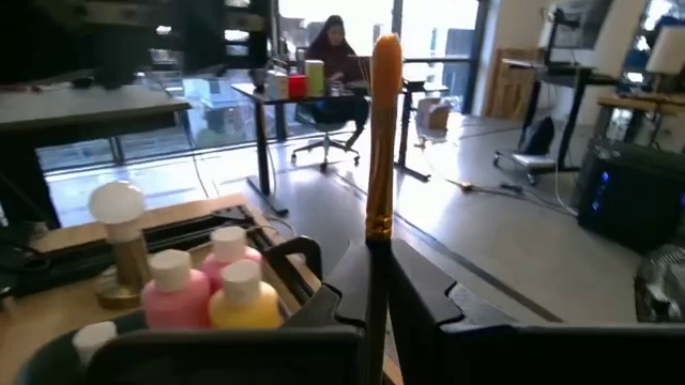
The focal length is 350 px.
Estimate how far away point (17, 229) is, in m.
0.538
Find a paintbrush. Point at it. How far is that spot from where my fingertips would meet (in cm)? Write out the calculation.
Where the fingertips would meet: pixel (382, 251), depth ~ 10.9 cm
Paintbrush: pixel (381, 160), depth ~ 9.4 cm
Forward = object depth - fingertip depth = 9.4 - 10.9 = -1.5 cm
Right of the fingertips ~ -0.2 cm
Down from the fingertips ~ -2.7 cm
Distance = sqrt(forward**2 + right**2 + down**2) = sqrt((-1.5)**2 + (-0.2)**2 + (-2.7)**2) = 3.1 cm
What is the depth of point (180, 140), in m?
3.396
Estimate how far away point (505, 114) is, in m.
5.040
